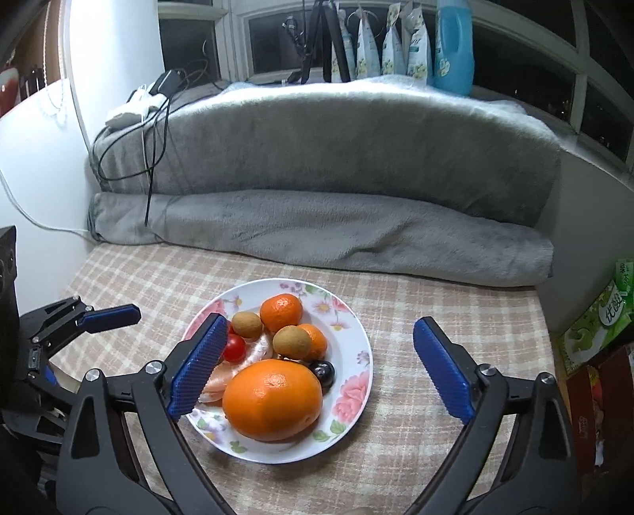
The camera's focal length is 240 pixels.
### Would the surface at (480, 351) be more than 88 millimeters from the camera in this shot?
yes

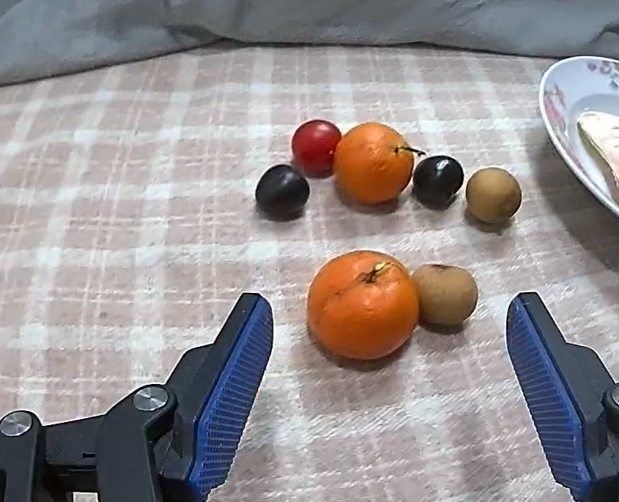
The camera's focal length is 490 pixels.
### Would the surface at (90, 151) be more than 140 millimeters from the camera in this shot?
yes

